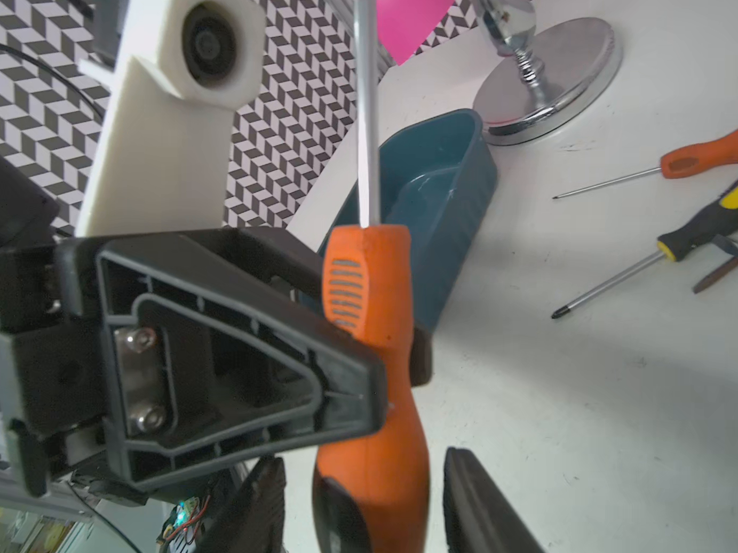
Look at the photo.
The forward distance from the fingertips along the approach axis to the dark teal storage box near [437, 168] is 14.1 inches.
With the gripper as reference, the dark teal storage box near [437, 168] sits to the right.
Compared with the fingertips, the black-handled screwdriver near [722, 216] sits off to the side by 8.2 inches right.
Along the tool axis, the black-handled screwdriver near [722, 216] sits beyond the tool tip by 4.8 inches.
In image space, the end effector points at the black-handled screwdriver near [722, 216] after moving up.
